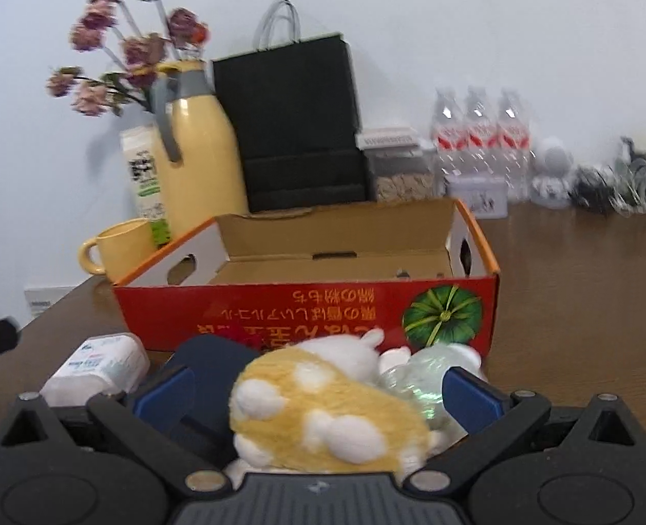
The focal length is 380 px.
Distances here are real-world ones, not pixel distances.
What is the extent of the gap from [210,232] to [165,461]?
1.509ft

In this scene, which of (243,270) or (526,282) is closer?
(526,282)

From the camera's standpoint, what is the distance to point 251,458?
16.5 cm

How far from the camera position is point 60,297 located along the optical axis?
103.8 centimetres

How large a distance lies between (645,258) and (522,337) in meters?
0.290

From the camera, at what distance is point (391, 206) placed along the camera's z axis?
46.1 cm

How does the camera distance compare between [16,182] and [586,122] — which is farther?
[16,182]

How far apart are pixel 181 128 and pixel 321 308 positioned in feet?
1.278

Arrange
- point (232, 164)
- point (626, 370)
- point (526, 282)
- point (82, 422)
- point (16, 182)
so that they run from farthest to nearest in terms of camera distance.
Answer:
point (16, 182) → point (232, 164) → point (526, 282) → point (626, 370) → point (82, 422)

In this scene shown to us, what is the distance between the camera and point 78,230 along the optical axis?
930 millimetres

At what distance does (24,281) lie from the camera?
1.061m

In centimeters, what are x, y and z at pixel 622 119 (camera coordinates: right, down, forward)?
(63.0, -31.0, 57.7)

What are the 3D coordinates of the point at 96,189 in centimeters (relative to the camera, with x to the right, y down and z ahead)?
(-59.6, -19.9, 86.7)

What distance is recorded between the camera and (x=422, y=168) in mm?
594

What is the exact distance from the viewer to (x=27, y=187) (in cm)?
91.1

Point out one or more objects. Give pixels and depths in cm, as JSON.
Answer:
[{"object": "yellow-and-white plush toy", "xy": [324, 417], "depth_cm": 15.5}]

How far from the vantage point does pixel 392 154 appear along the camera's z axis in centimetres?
58.1

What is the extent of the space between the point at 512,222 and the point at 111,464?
2.037ft
